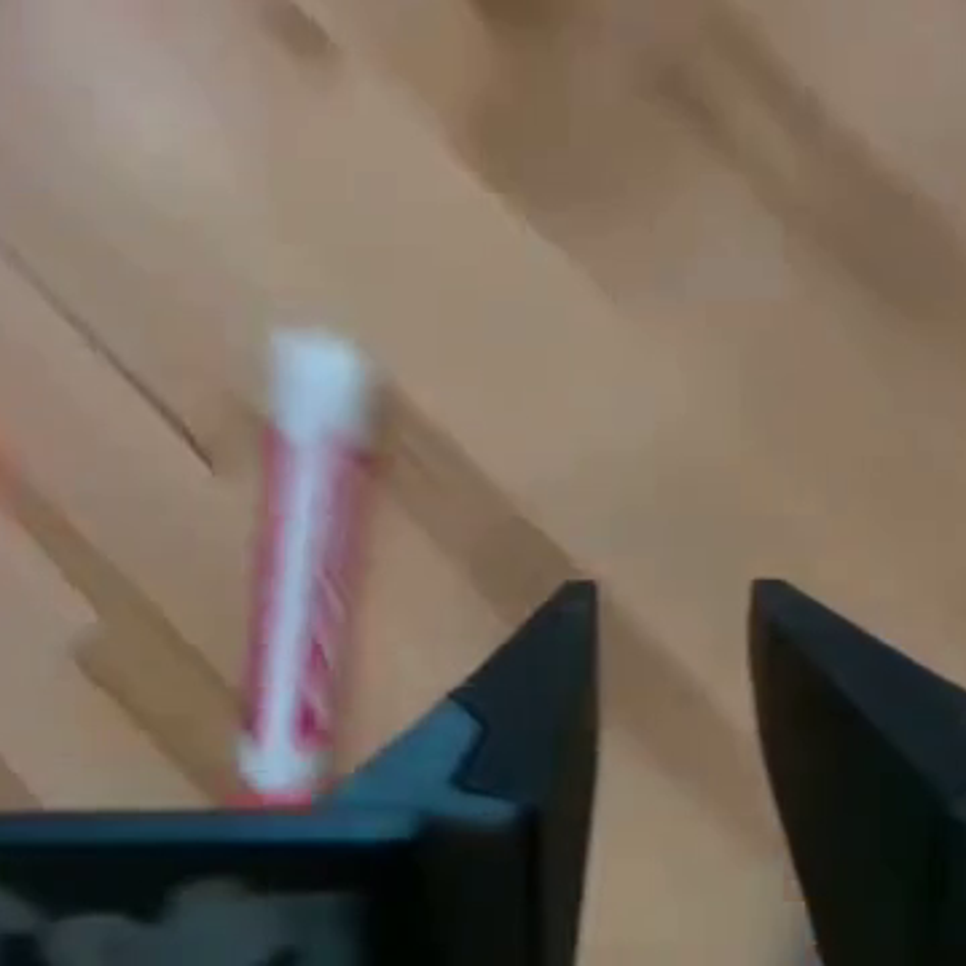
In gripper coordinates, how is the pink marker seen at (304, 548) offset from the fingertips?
The TCP reaches the pink marker seen at (304, 548) after a tool-frame translation of 0.074 meters to the left, 0.023 meters down and 0.071 meters forward.
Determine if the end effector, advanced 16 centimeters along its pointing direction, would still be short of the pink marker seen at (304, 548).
Nope.
